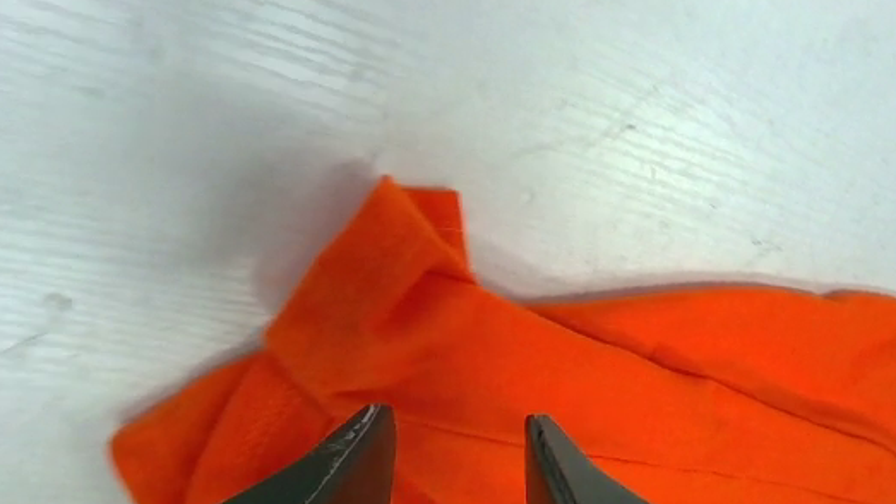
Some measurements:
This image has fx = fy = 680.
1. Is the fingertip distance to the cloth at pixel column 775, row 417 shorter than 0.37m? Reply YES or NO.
YES
